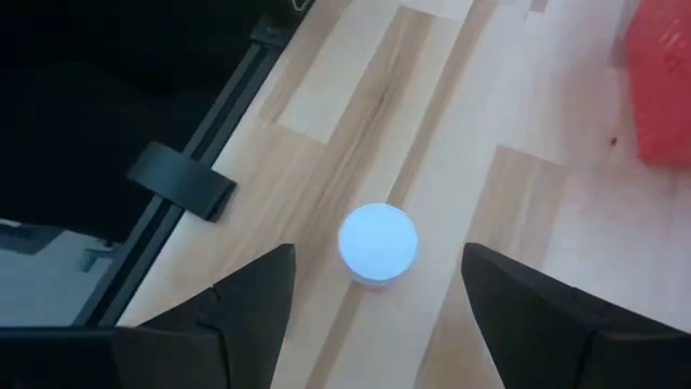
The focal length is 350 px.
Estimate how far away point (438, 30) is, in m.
0.223
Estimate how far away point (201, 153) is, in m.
0.204
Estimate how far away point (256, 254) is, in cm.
19.0
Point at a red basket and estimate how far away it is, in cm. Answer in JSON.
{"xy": [659, 43], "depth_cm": 17.5}
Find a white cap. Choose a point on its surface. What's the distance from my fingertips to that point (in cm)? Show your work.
Where the fingertips would meet: at (380, 257), depth ≈ 10.9 cm
White cap: at (378, 237), depth ≈ 12.8 cm
Forward = object depth - fingertip depth = 12.8 - 10.9 = 1.9 cm
Right of the fingertips ≈ 0.1 cm
Down from the fingertips ≈ -0.4 cm
Distance = √(forward² + right² + down²) = √(1.9² + 0.1² + (-0.4)²) = 1.9 cm
